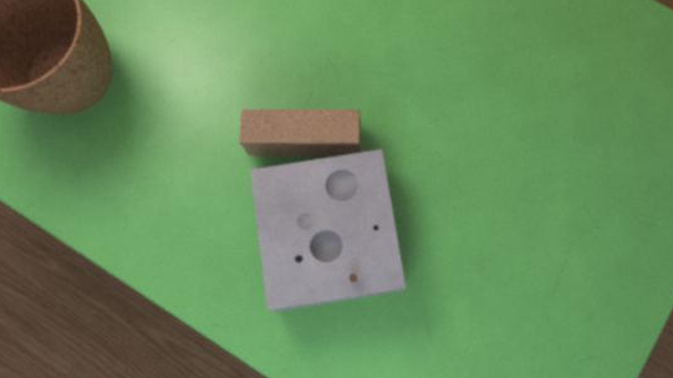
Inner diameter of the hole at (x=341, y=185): 3.3 cm
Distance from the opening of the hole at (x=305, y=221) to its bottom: 0.3 cm
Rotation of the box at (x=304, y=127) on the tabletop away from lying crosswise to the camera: 1 deg
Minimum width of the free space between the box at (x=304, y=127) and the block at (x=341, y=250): 1.2 cm
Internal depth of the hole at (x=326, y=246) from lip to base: 1.2 cm
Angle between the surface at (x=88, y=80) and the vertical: 7 deg
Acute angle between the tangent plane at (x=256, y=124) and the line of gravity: 90 deg
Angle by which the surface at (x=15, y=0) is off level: 84 deg
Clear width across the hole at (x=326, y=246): 3.2 cm
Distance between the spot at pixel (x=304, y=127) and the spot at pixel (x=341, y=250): 13.5 cm
